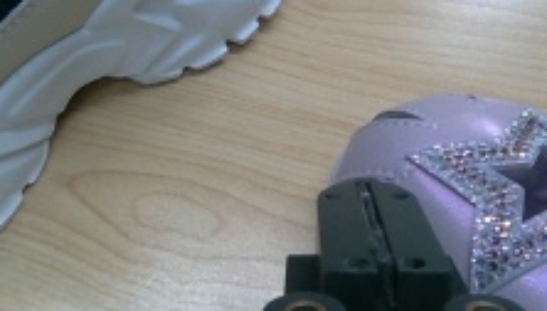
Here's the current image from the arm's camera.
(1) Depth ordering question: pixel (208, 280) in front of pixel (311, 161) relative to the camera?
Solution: yes
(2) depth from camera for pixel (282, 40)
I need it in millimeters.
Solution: around 186 mm
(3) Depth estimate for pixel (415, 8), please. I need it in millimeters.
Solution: around 197 mm
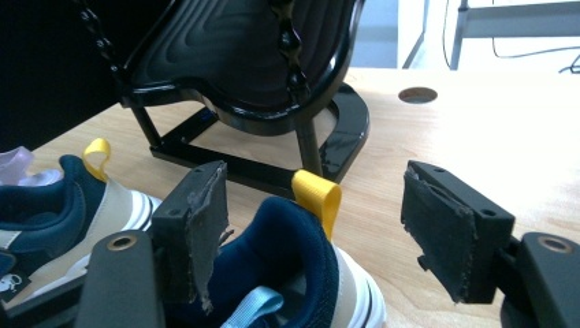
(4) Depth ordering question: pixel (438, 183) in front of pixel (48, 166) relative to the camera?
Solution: yes
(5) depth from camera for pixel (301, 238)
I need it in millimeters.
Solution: around 136 mm
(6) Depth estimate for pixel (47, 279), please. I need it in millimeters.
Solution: around 225 mm
